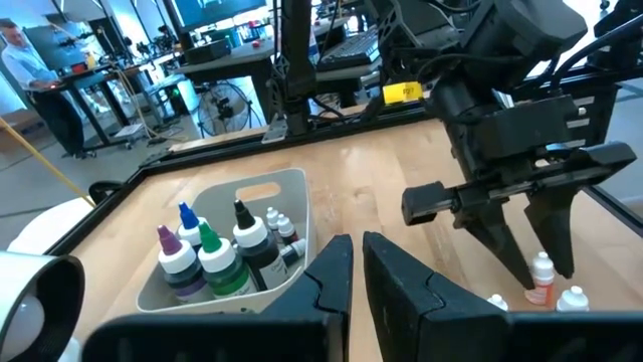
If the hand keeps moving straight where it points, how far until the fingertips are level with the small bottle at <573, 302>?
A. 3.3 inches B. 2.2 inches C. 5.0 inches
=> A
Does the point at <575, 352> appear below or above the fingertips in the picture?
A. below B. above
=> A
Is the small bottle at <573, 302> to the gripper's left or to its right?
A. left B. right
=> B
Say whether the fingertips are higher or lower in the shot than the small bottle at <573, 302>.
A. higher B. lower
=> A
